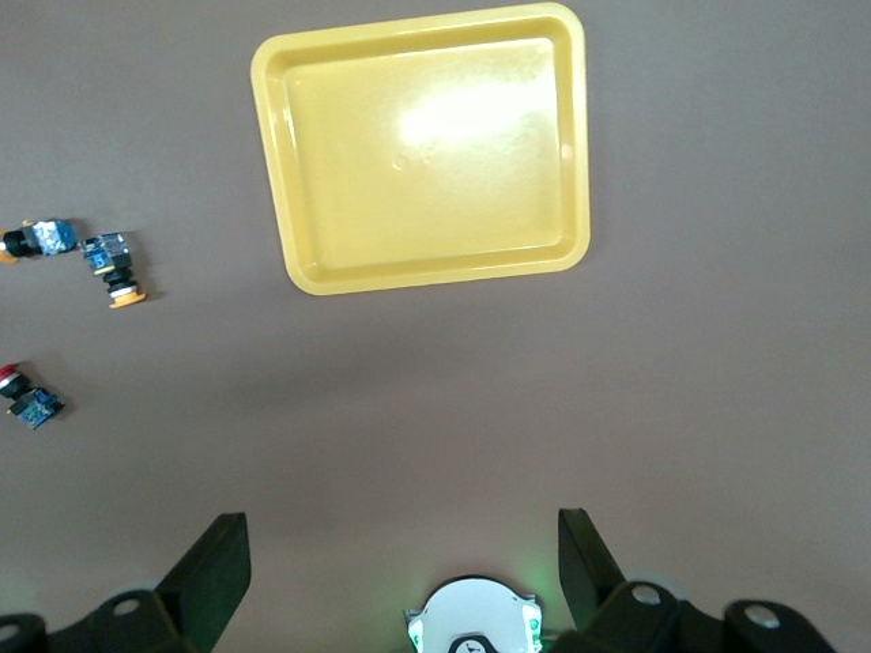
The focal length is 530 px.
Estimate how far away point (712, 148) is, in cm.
56.0
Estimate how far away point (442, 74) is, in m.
0.544
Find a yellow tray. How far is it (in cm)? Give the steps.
Location: (425, 139)
Endpoints: (269, 169), (585, 133)
Apparent span = √((585 - 269)² + (169 - 133)²) = 318 px
True span ≈ 32.9 cm
Distance = focal length · true span / apparent span = 530 · 32.9 / 318 = 54.8 cm
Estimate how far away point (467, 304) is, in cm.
61.3
